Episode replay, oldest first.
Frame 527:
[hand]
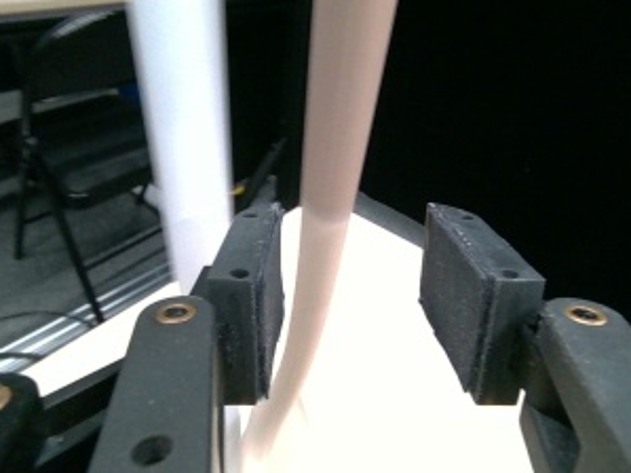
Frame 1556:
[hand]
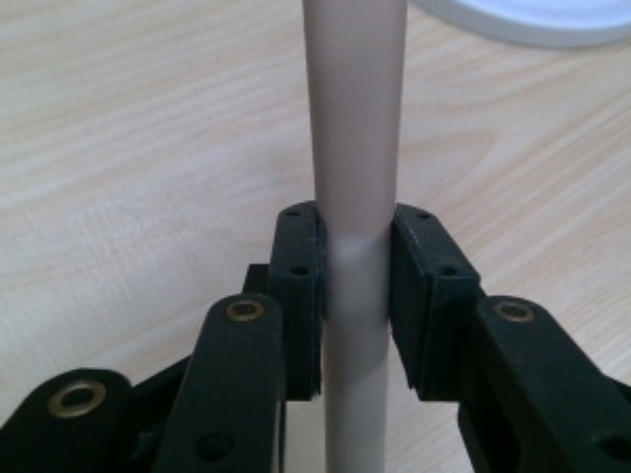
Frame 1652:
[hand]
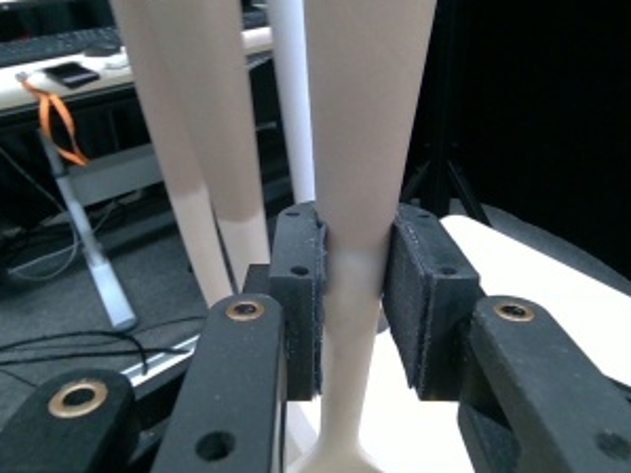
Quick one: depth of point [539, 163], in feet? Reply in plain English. The depth of point [539, 163] is 5 feet.
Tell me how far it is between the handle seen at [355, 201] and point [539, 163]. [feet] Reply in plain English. A straight line from the handle seen at [355, 201] to point [539, 163] would be 5 feet long.
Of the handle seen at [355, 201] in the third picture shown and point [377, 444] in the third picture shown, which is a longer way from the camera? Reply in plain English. Of the handle seen at [355, 201] in the third picture shown and point [377, 444] in the third picture shown, the one with the larger depth is point [377, 444] in the third picture shown.
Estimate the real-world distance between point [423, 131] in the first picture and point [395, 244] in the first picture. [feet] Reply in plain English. The estimated distance from point [395, 244] in the first picture to point [423, 131] in the first picture is 3 feet.
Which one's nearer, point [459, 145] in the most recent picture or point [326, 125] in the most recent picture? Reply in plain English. The nearer to the camera, of point [459, 145] in the most recent picture and point [326, 125] in the most recent picture, is point [326, 125] in the most recent picture.
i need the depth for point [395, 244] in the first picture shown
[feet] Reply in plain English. Relative to the camera, point [395, 244] in the first picture shown sits at a depth of 2 feet.
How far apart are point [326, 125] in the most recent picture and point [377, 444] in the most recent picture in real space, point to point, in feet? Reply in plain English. Taking depth into account, point [326, 125] in the most recent picture and point [377, 444] in the most recent picture are 1 foot apart.
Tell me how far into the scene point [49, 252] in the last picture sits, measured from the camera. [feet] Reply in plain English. The camera sees point [49, 252] in the last picture at a depth of 6 feet.
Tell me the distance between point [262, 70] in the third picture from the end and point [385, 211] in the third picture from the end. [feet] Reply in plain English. The direct distance between point [262, 70] in the third picture from the end and point [385, 211] in the third picture from the end works out to 2 feet.
